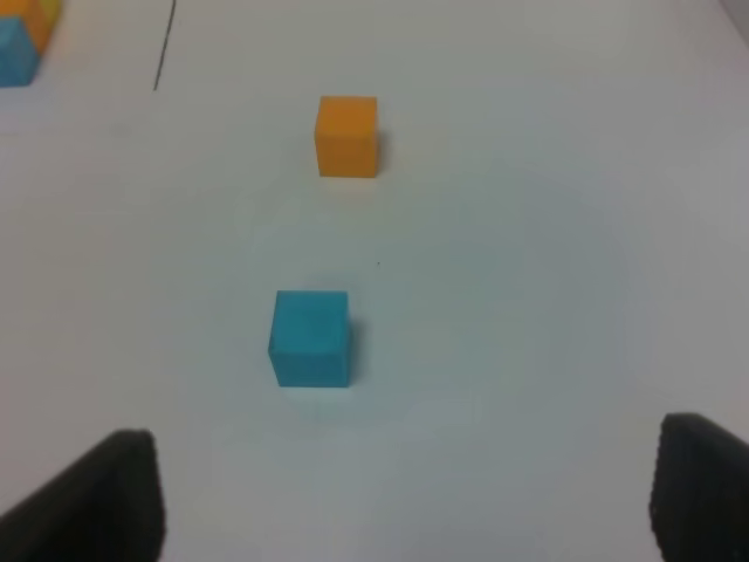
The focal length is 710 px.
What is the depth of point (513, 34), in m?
0.610
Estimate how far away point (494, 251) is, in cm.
46.4
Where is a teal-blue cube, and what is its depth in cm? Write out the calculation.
Position in the image: (310, 337)
Endpoints: (309, 290), (309, 386)
Size in the image = 386 - 290 = 96 px
Actual size ≈ 5.5 cm
Depth = focal length × actual size / size in the image = 710 × 5.5 / 96 = 40.7 cm
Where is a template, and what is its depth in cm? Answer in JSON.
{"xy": [23, 40], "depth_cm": 57.8}
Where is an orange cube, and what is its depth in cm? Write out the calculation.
Position in the image: (348, 137)
Endpoints: (347, 96), (347, 177)
Size in the image = 177 - 96 = 81 px
Actual size ≈ 5.5 cm
Depth = focal length × actual size / size in the image = 710 × 5.5 / 81 = 48.2 cm
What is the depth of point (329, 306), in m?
0.386
